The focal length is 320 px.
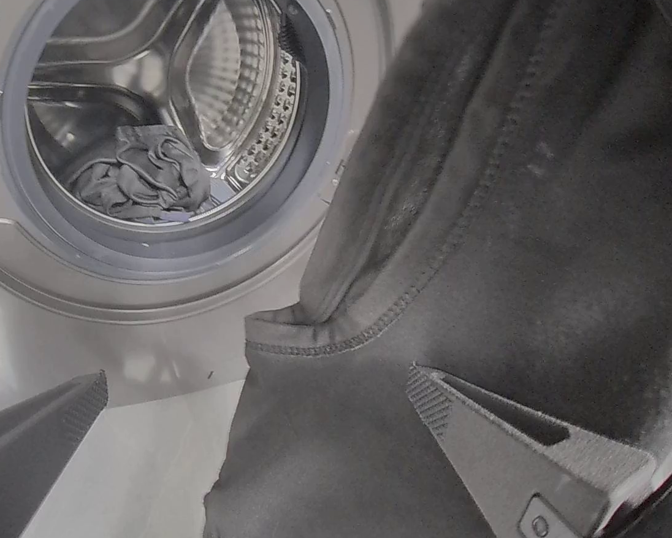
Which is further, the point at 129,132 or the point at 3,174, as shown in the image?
the point at 129,132

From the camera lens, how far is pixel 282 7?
0.749 feet

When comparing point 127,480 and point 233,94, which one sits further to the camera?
point 233,94

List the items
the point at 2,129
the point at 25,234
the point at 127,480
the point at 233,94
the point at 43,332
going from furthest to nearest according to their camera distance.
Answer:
the point at 233,94 → the point at 127,480 → the point at 43,332 → the point at 25,234 → the point at 2,129

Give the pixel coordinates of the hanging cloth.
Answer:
(546, 173)

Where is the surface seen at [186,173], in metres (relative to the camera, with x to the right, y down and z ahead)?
(-0.191, -0.123, 0.368)

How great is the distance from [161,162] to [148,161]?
1.8cm

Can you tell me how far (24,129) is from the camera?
137 mm

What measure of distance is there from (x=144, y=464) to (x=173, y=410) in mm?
111

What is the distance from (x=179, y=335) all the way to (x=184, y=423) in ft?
0.700

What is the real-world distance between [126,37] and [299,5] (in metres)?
0.309

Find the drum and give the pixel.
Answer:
[143,173]

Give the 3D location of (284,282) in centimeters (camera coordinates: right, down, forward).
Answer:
(-7.3, 2.0, 46.2)

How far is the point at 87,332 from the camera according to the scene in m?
0.285

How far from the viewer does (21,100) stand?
0.407 ft

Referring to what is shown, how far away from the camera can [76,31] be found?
264 mm

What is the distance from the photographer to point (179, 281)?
332mm

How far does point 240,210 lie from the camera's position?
39.1 cm

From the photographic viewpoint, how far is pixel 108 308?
28.8 cm
